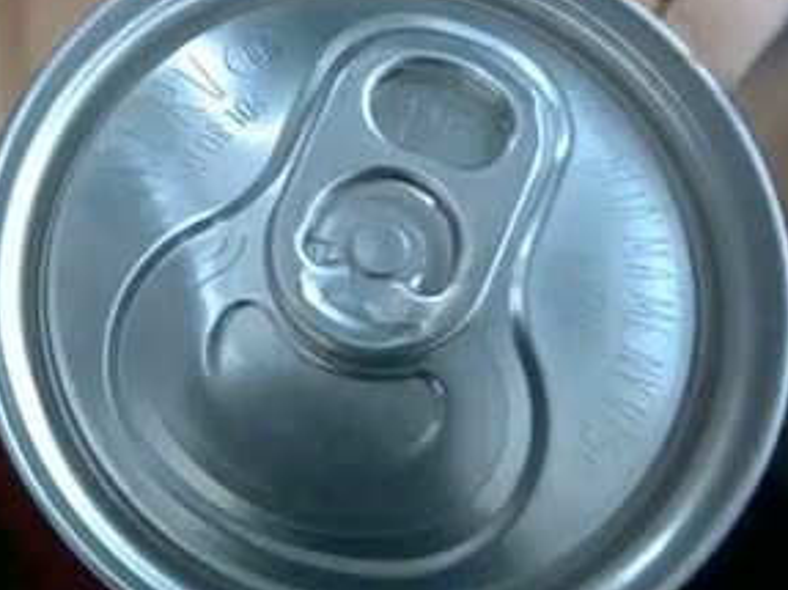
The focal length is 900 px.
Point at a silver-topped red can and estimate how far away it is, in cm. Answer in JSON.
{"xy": [377, 336], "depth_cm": 6.8}
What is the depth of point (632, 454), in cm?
6.8
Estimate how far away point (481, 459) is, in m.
0.067
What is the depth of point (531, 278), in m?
0.072
